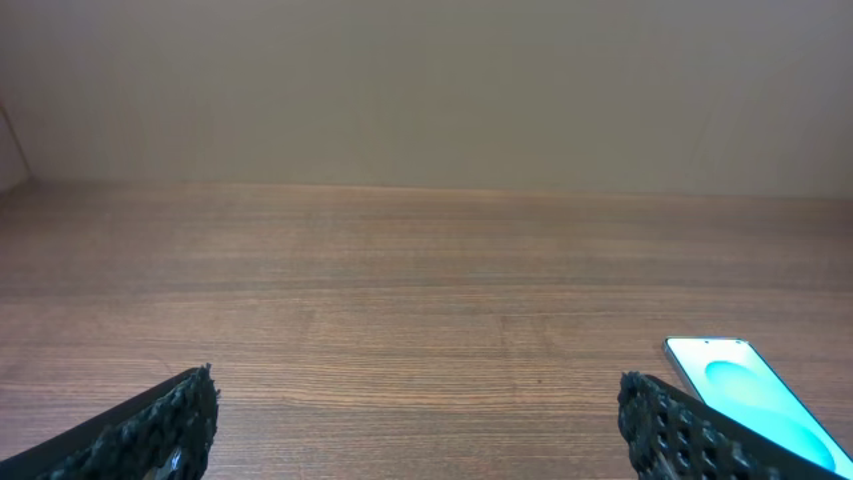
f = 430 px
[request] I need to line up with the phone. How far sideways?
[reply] right 227 mm
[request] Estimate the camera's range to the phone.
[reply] approximately 323 mm
